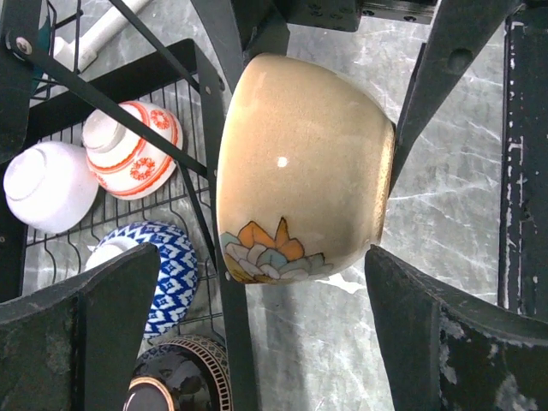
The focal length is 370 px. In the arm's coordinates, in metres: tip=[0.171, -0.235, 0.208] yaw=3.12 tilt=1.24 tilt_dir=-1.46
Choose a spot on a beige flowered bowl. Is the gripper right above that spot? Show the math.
Beige flowered bowl: at (305, 160)
Where the gripper would land: (260, 251)
Error right in the image ≈ 0.023 m
Error up in the image ≈ 0.029 m
Image right, in the arm's axes = (cos(yaw), sin(yaw)) = (cos(3.12), sin(3.12)) = (-1.000, 0.022)
Image up, in the arm's axes = (-sin(yaw), cos(yaw)) = (-0.022, -1.000)
Move = error right × image right + error up × image up = 0.023 × (-1.000, 0.022) + 0.029 × (-0.022, -1.000) = (-0.024, -0.028) m
New position = tip + move = (0.171, -0.235) + (-0.024, -0.028) = (0.147, -0.263) m
Distance to move = √((-0.024)² + (-0.028)²) = 0.037 m
Lined up (within 0.02 m)? 0.037 ≥ 0.02, so no
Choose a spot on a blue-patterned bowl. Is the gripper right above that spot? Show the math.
Blue-patterned bowl: at (162, 235)
Where the gripper would land: (260, 251)
Error right in the image ≈ -0.160 m
Error up in the image ≈ 0.054 m
Image right, in the arm's axes = (cos(yaw), sin(yaw)) = (cos(3.12), sin(3.12)) = (-1.000, 0.022)
Image up, in the arm's axes = (-sin(yaw), cos(yaw)) = (-0.022, -1.000)
Move = error right × image right + error up × image up = -0.160 × (-1.000, 0.022) + 0.054 × (-0.022, -1.000) = (0.159, -0.058) m
New position = tip + move = (0.171, -0.235) + (0.159, -0.058) = (0.330, -0.293) m
Distance to move = √(0.159² + (-0.058)²) = 0.169 m
Lined up (within 0.02 m)? 0.169 ≥ 0.02, so no
